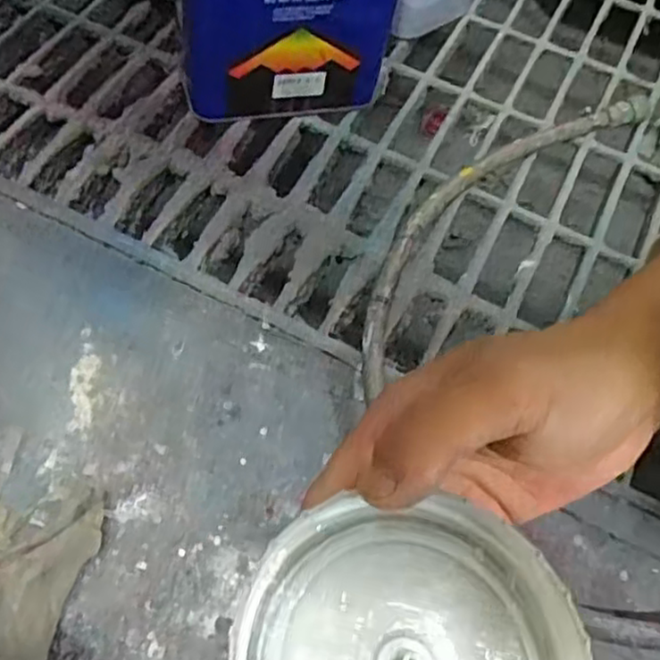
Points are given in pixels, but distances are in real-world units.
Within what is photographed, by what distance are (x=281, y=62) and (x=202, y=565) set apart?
40.6cm

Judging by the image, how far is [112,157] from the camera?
60.2 cm

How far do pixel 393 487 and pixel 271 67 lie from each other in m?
0.477

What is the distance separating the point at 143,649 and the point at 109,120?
0.435m

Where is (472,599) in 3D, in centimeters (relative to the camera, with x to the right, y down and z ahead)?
(4.3, 8.3, 21.7)

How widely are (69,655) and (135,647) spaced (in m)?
0.041

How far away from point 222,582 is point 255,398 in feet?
0.437

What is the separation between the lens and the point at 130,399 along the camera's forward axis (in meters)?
0.522

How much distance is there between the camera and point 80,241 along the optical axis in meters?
0.583

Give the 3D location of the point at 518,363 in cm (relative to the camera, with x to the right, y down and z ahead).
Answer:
(5.7, 1.0, 21.7)

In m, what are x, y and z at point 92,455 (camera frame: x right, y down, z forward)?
(-0.172, 0.092, 0.503)

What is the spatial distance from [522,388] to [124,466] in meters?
0.362

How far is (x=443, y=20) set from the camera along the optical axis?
29.23 inches

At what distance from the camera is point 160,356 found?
0.541 m

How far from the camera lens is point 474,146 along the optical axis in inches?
39.64

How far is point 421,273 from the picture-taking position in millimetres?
574

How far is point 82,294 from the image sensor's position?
0.564 meters

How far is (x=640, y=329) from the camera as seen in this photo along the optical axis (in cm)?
24.9
